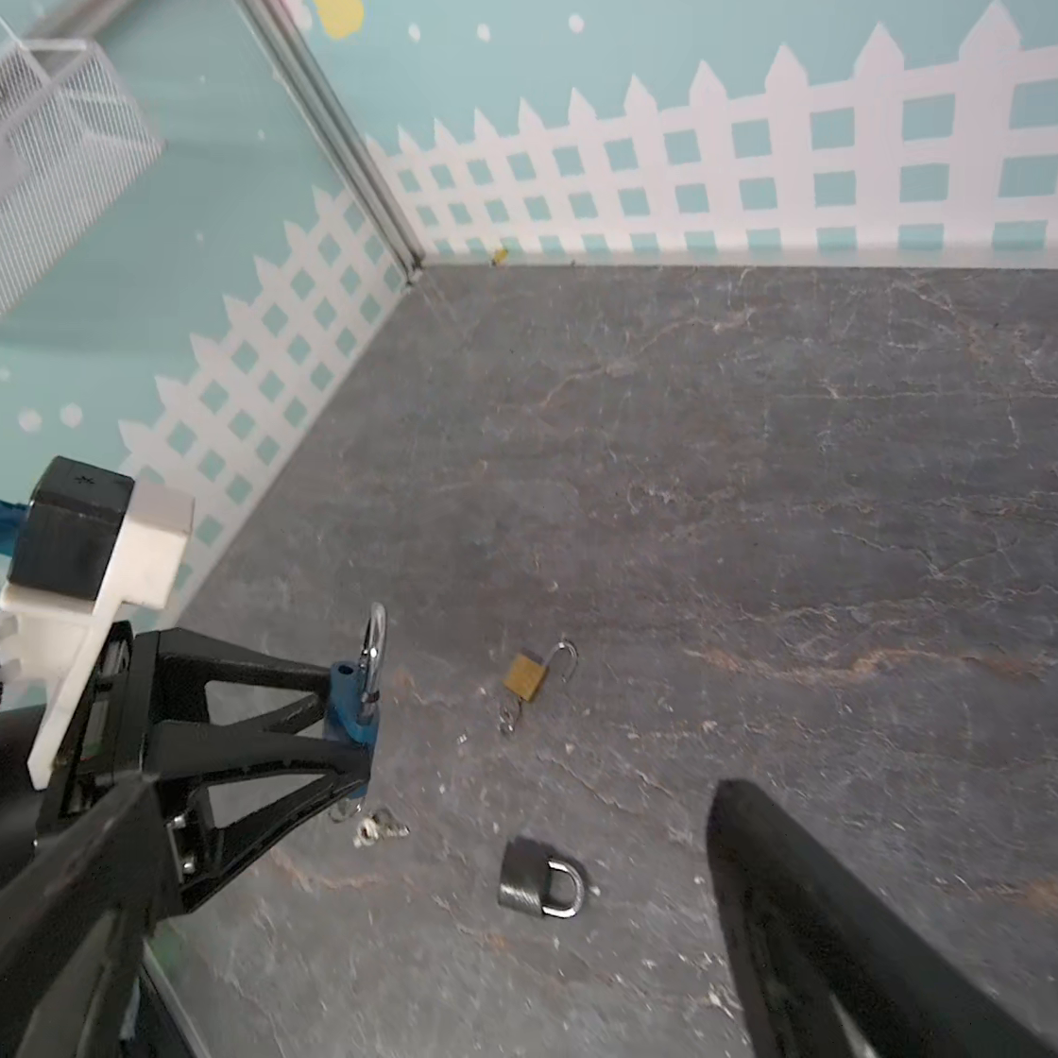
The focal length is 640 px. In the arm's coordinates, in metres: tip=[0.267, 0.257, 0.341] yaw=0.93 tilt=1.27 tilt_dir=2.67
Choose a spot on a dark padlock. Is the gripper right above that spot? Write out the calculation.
Dark padlock: pixel (529, 862)
Spot straight below the gripper: (752, 1021)
Offset right in the image ≈ -0.102 m
Offset up in the image ≈ 0.073 m
Image right, in the arm's axes = (cos(yaw), sin(yaw)) = (cos(0.93), sin(0.93)) = (0.598, 0.802)
Image up, in the arm's axes = (-sin(yaw), cos(yaw)) = (-0.802, 0.598)
Move = offset right × image right + offset up × image up = -0.102 × (0.598, 0.802) + 0.073 × (-0.802, 0.598) = (-0.120, -0.038) m
Goal = tip + move = (0.267, 0.257) + (-0.120, -0.038) = (0.147, 0.219) m
Length of the move = √((-0.120)² + (-0.038)²) = 0.126 m
Lined up (within 0.02 m)? 0.126 ≥ 0.02, so no
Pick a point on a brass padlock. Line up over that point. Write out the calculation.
Brass padlock: pixel (529, 670)
Spot straight below the gripper: (752, 1021)
Offset right in the image ≈ -0.088 m
Offset up in the image ≈ 0.185 m
Image right, in the arm's axes = (cos(yaw), sin(yaw)) = (cos(0.93), sin(0.93)) = (0.598, 0.802)
Image up, in the arm's axes = (-sin(yaw), cos(yaw)) = (-0.802, 0.598)
Move = offset right × image right + offset up × image up = -0.088 × (0.598, 0.802) + 0.185 × (-0.802, 0.598) = (-0.201, 0.040) m
Goal = tip + move = (0.267, 0.257) + (-0.201, 0.040) = (0.066, 0.297) m
Length of the move = √((-0.201)² + 0.040²) = 0.205 m
Lined up before the move (within 0.02 m)? 0.205 ≥ 0.02, so no
